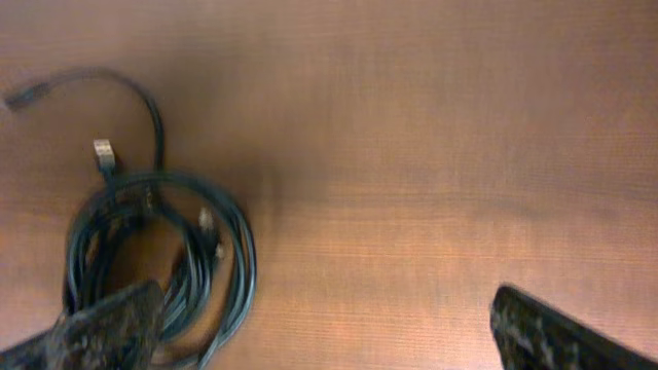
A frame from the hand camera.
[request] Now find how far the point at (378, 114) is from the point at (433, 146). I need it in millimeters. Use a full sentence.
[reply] The vector from the point at (433, 146) to the point at (378, 114) has a length of 53 mm.
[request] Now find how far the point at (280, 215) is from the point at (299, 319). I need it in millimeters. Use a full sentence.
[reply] The vector from the point at (299, 319) to the point at (280, 215) has a length of 79 mm.
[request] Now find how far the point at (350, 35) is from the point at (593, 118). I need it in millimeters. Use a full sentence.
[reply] The vector from the point at (593, 118) to the point at (350, 35) has a length of 215 mm.
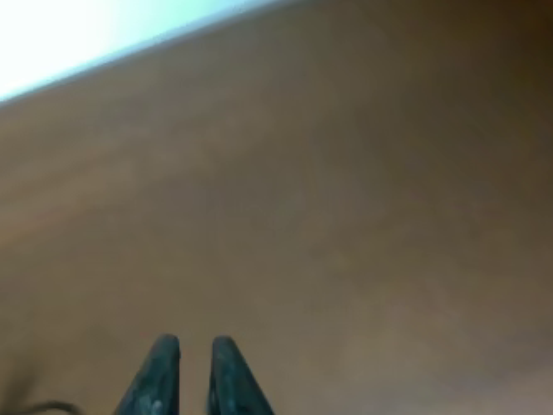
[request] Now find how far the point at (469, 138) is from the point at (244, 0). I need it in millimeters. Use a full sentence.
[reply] The vector from the point at (244, 0) to the point at (469, 138) has a length of 264 mm.
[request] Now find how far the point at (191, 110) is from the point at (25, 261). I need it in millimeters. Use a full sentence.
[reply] The vector from the point at (25, 261) to the point at (191, 110) has a length of 212 mm.
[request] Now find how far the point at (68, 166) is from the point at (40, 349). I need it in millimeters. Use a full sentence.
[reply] The vector from the point at (40, 349) to the point at (68, 166) has a length of 168 mm.
